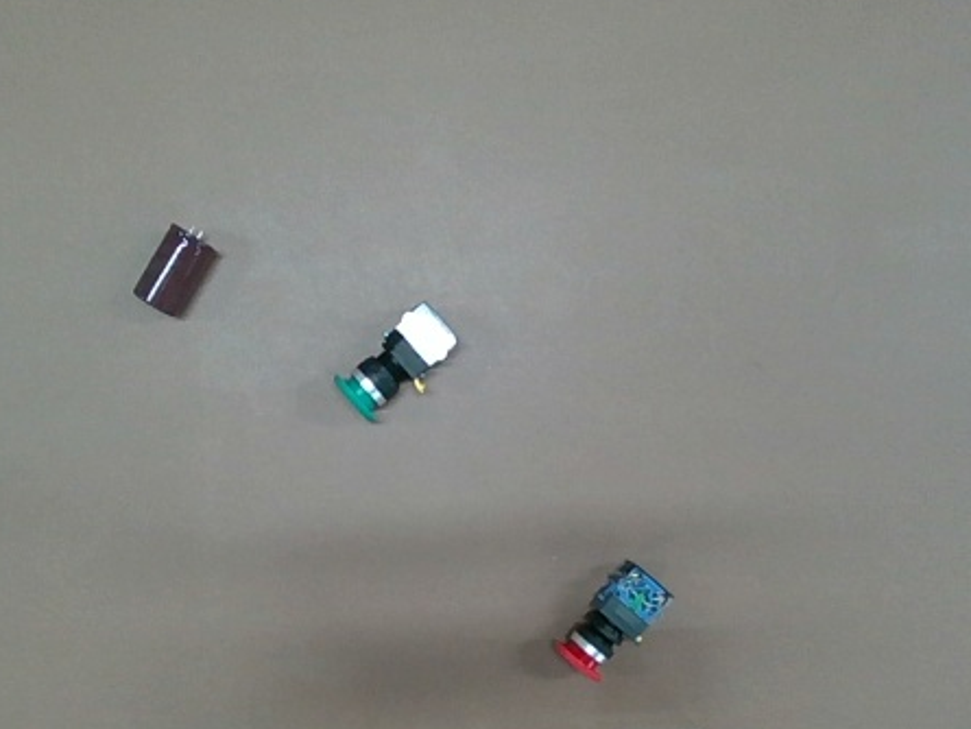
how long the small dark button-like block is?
53 mm
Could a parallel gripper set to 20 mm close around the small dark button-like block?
no
